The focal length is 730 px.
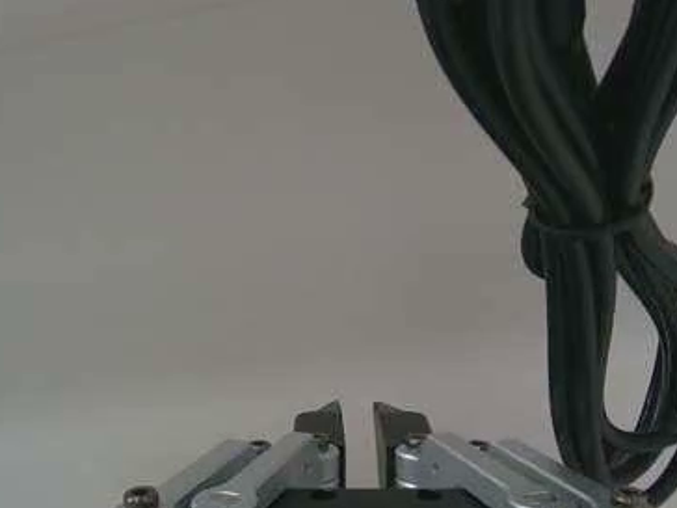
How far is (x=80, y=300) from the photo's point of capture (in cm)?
41.1

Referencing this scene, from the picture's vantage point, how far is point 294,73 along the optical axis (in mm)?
381

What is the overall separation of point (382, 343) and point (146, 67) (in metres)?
0.195

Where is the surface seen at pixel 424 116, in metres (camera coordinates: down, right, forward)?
(-0.071, 0.044, 0.378)

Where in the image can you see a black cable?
(612,179)

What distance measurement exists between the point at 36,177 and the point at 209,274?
11.0 centimetres

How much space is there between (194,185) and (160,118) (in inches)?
1.58

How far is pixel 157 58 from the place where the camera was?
38.7cm

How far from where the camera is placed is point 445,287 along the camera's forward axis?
389mm

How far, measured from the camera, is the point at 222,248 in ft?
1.318

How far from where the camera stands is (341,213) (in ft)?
1.280

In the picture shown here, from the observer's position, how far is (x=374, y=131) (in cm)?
38.2

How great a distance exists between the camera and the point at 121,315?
1.349ft

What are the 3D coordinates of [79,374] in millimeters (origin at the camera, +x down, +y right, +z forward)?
(70, -150, 417)

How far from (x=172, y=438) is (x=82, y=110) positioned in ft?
0.628
